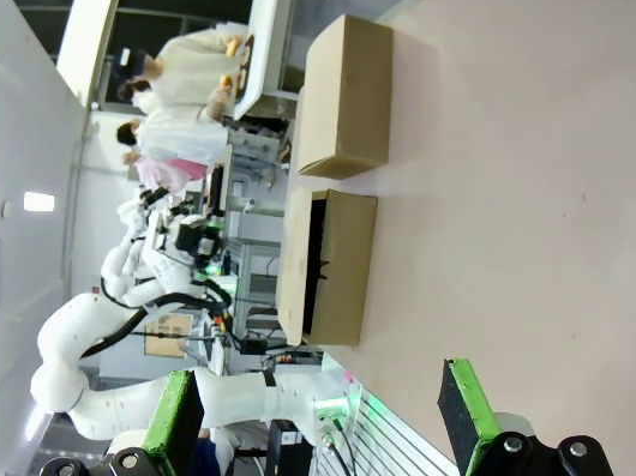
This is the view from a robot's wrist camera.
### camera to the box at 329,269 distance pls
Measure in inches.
25.9 inches

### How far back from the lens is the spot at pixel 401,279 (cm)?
59.2 centimetres

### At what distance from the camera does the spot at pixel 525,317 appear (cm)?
37.6 centimetres

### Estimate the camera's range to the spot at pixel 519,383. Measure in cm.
36.7 centimetres

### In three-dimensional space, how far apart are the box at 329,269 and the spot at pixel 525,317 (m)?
0.334 metres

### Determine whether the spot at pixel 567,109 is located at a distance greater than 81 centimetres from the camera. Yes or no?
No

